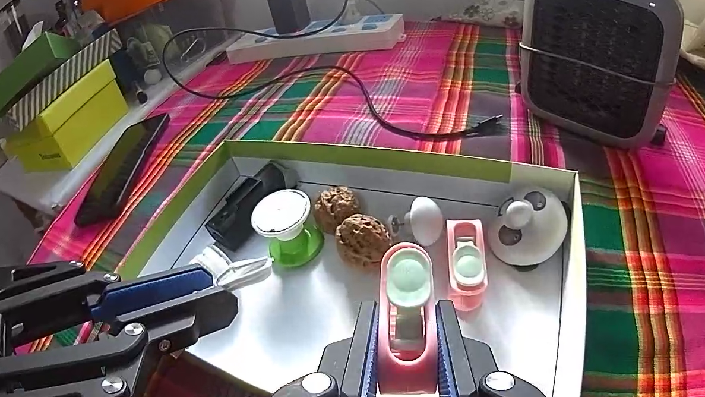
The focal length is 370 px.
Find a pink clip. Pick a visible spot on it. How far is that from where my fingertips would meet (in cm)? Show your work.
Where the fingertips would meet: at (404, 320), depth: about 12.9 cm
Pink clip: at (406, 364), depth: about 9.9 cm
Forward = object depth - fingertip depth = 9.9 - 12.9 = -3.0 cm
Right of the fingertips: about 0.0 cm
Down from the fingertips: about 0.5 cm
Straight-line distance = sqrt(forward^2 + right^2 + down^2) = sqrt((-3.0)^2 + 0.0^2 + 0.5^2) = 3.0 cm
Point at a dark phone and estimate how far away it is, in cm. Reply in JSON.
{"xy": [106, 198], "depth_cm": 26.7}
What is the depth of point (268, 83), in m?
0.384
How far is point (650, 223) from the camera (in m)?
0.196
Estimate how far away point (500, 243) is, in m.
0.185
